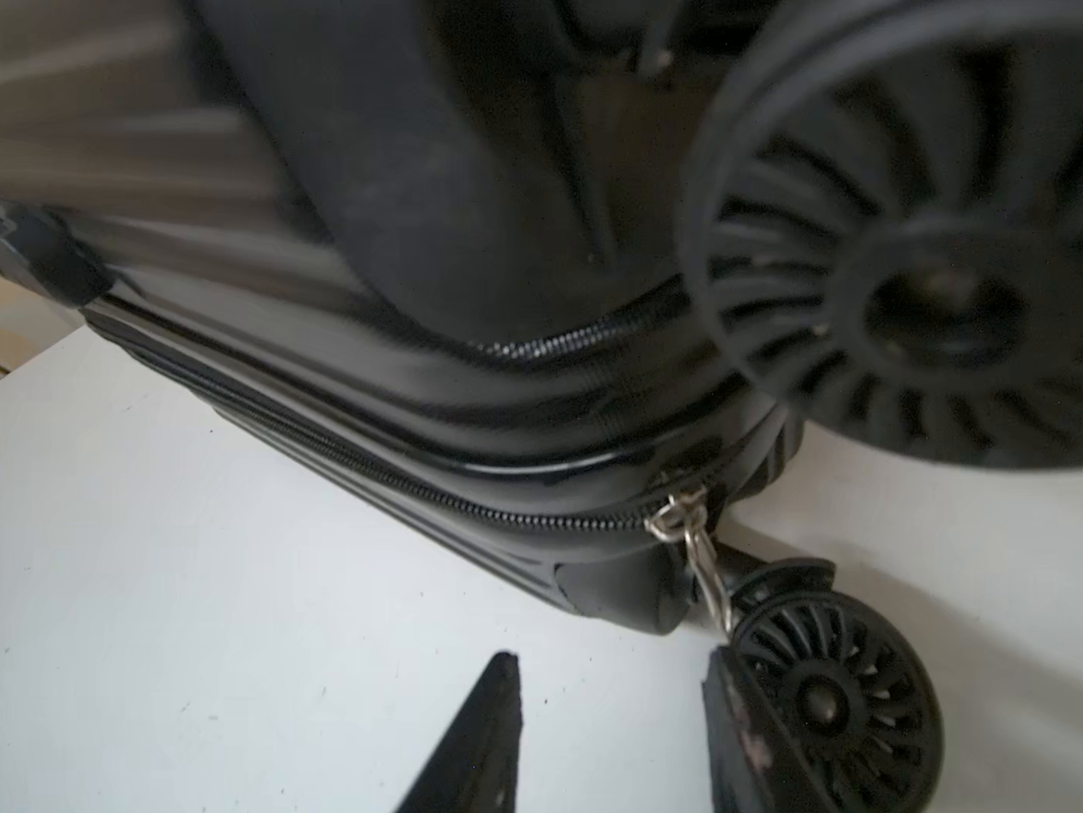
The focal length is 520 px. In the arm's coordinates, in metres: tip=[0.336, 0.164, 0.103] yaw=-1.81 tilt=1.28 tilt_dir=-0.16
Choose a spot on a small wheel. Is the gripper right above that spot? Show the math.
Small wheel: at (839, 703)
Where the gripper would land: (668, 798)
Error right in the image ≈ 0.049 m
Error up in the image ≈ 0.010 m
Image right, in the arm's axes = (cos(yaw), sin(yaw)) = (cos(-1.81), sin(-1.81)) = (-0.237, -0.972)
Image up, in the arm's axes = (-sin(yaw), cos(yaw)) = (0.972, -0.237)
Move = error right × image right + error up × image up = 0.049 × (-0.237, -0.972) + 0.010 × (0.972, -0.237) = (-0.002, -0.050) m
New position = tip + move = (0.336, 0.164) + (-0.002, -0.050) = (0.334, 0.114) m
Length of the move = √((-0.002)² + (-0.050)²) = 0.050 m
Lined up (within 0.02 m)? 0.050 ≥ 0.02, so no
